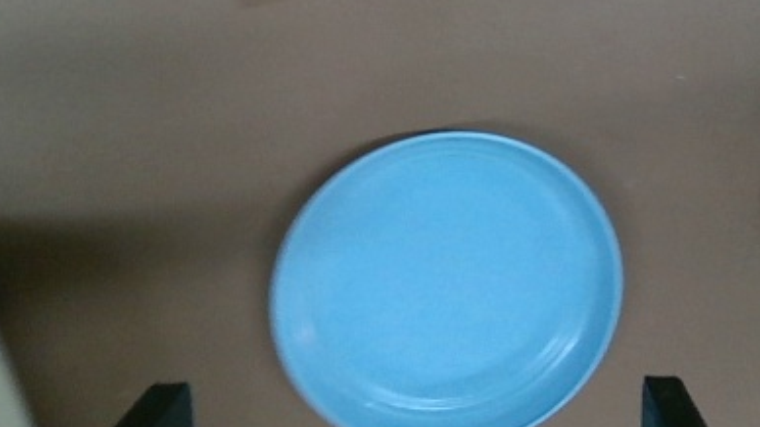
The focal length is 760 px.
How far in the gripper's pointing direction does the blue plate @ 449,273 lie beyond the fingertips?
0.278 meters.

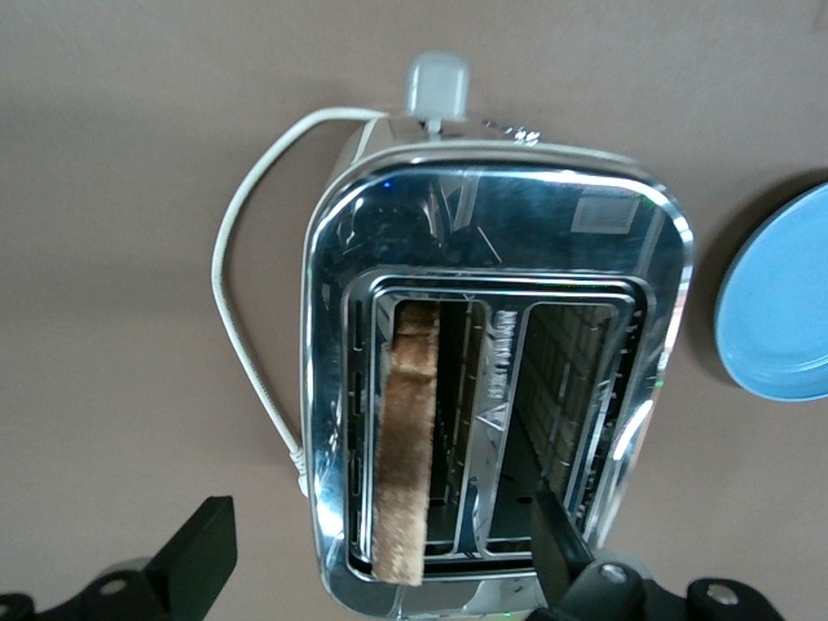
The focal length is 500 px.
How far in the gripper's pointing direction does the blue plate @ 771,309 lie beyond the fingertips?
0.254 meters.

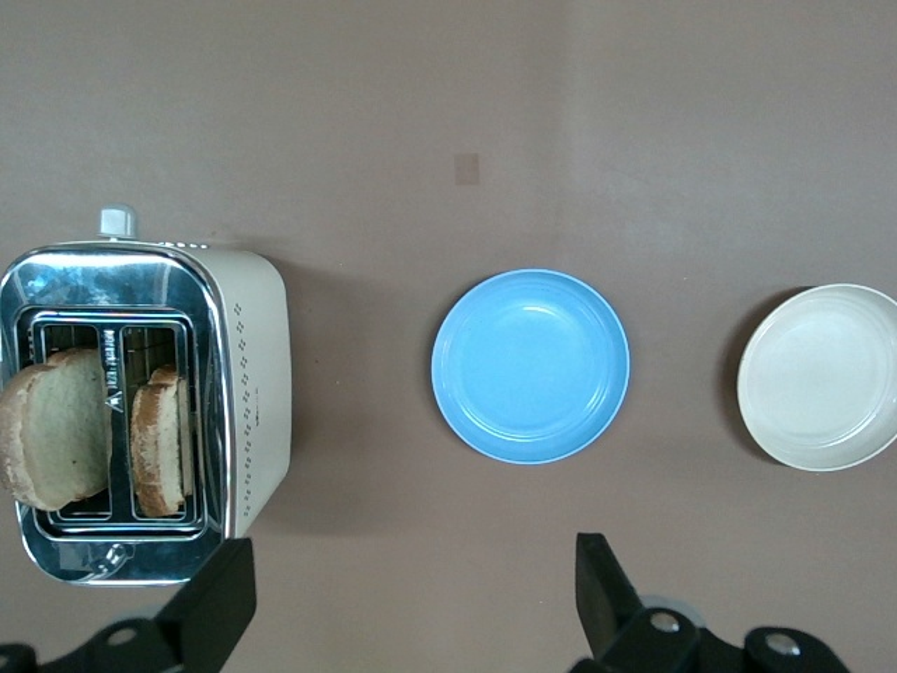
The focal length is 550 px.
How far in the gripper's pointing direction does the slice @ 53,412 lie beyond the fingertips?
0.189 meters.

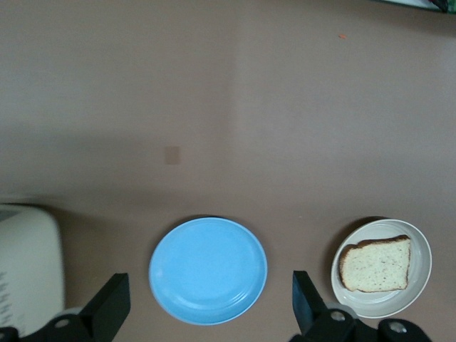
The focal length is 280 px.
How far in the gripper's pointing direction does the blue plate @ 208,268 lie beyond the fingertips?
0.312 meters.

